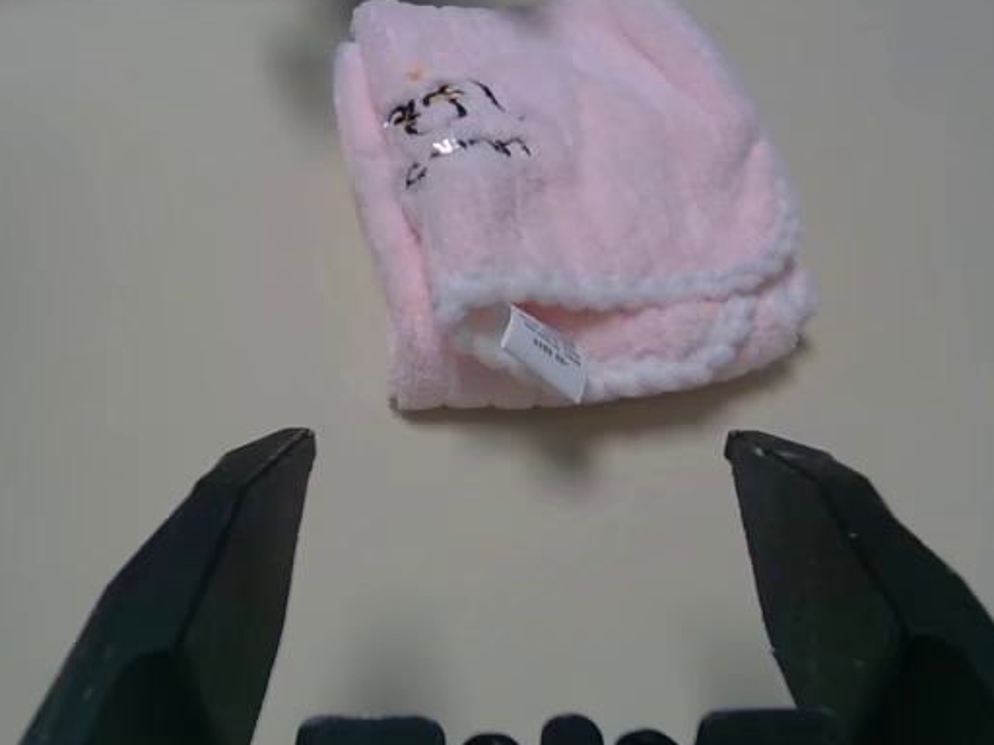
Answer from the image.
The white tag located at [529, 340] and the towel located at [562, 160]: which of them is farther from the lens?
The towel.
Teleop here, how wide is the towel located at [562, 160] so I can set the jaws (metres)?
0.127 m.
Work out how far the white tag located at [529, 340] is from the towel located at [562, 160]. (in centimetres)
6.9 cm.
